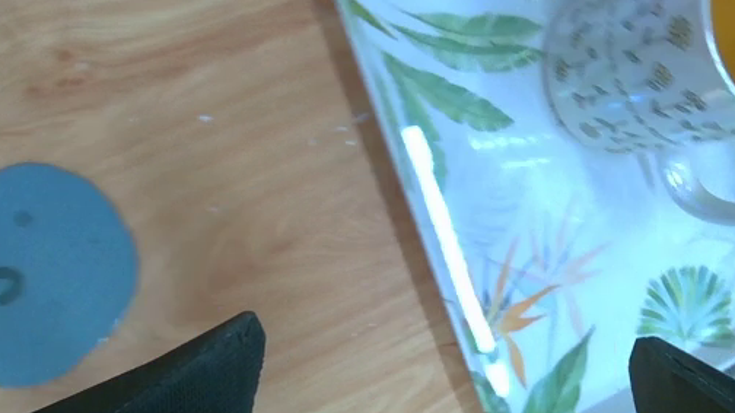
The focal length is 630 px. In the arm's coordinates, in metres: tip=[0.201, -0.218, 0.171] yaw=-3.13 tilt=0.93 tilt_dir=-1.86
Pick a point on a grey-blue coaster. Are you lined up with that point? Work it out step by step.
Grey-blue coaster: pixel (15, 256)
Where the gripper would land if lowered vertically: (327, 301)
Error right in the picture ~ -0.128 m
Error up in the picture ~ 0.018 m
Picture right, in the arm's axes = (cos(yaw), sin(yaw)) = (cos(-3.13), sin(-3.13)) = (-1.000, -0.012)
Picture up, in the arm's axes = (-sin(yaw), cos(yaw)) = (0.012, -1.000)
Move = error right * picture right + error up * picture up = -0.128 * (-1.000, -0.012) + 0.018 * (0.012, -1.000) = (0.128, -0.016) m
New position = tip + move = (0.201, -0.218) + (0.128, -0.016) = (0.329, -0.234) m
Length of the move = sqrt(0.128**2 + (-0.016)**2) = 0.129 m
Lined up (within 0.02 m)? 0.129 >= 0.02, so no
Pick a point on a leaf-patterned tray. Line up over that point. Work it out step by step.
Leaf-patterned tray: pixel (578, 267)
Where the gripper would land if lowered vertically: (327, 301)
Error right in the picture ~ 0.135 m
Error up in the picture ~ 0.017 m
Picture right, in the arm's axes = (cos(yaw), sin(yaw)) = (cos(-3.13), sin(-3.13)) = (-1.000, -0.012)
Picture up, in the arm's axes = (-sin(yaw), cos(yaw)) = (0.012, -1.000)
Move = error right * picture right + error up * picture up = 0.135 * (-1.000, -0.012) + 0.017 * (0.012, -1.000) = (-0.135, -0.019) m
New position = tip + move = (0.201, -0.218) + (-0.135, -0.019) = (0.066, -0.237) m
Length of the move = sqrt((-0.135)**2 + (-0.019)**2) = 0.136 m
Lined up before the move (within 0.02 m)? 0.136 >= 0.02, so no
